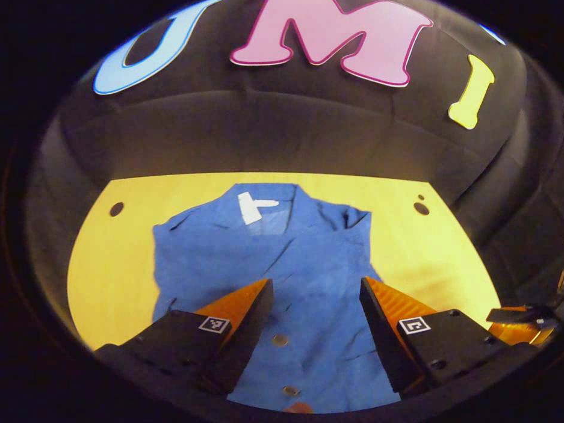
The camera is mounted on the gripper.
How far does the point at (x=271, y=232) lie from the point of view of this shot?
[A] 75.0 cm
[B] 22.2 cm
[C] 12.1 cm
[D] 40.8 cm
D
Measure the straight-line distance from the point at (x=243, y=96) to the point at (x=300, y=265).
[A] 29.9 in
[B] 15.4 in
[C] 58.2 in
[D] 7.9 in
B
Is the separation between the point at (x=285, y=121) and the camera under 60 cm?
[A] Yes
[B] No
A
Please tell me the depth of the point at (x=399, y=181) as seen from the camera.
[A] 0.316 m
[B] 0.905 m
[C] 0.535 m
C
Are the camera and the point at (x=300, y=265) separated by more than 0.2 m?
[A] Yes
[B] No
A
